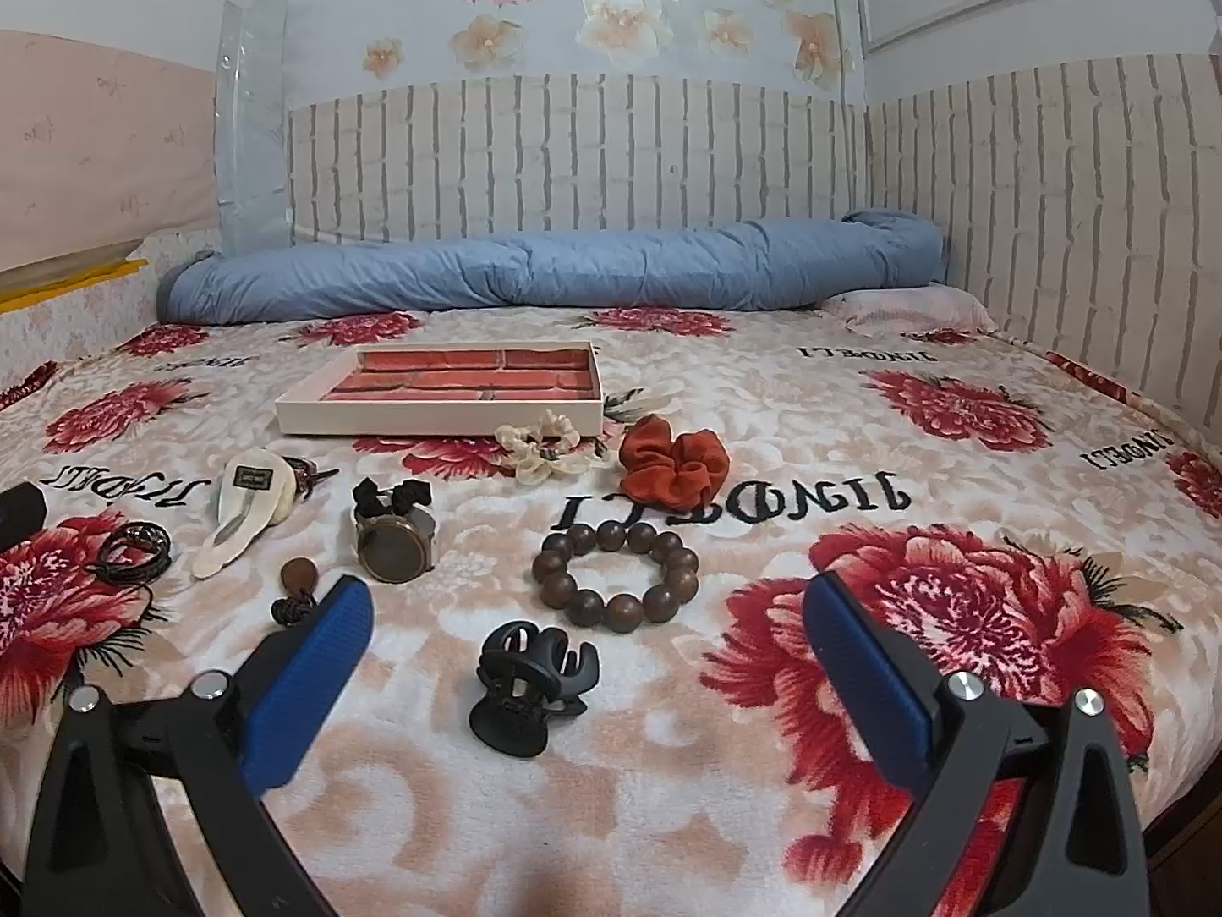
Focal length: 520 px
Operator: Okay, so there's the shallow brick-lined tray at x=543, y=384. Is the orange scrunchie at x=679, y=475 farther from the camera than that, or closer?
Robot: closer
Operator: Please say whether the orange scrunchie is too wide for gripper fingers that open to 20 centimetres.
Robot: no
